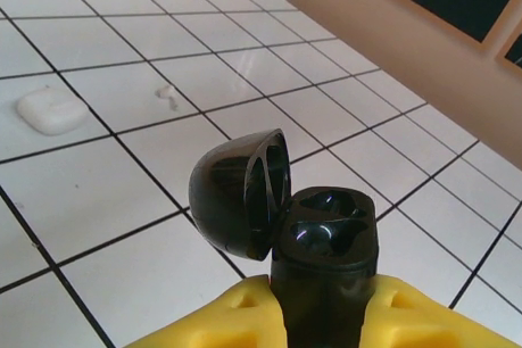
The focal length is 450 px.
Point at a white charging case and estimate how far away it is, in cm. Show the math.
Position in the image: (52, 110)
Endpoints: (33, 91), (72, 130)
Size in pixels = √((72 - 33)² + (130 - 91)²) = 55 px
Real size ≈ 4.6 cm
Depth = focal length × real size / size in pixels = 450 × 4.6 / 55 = 37.6 cm
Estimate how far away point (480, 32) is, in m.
0.720
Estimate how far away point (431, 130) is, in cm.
65.7
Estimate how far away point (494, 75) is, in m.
0.723
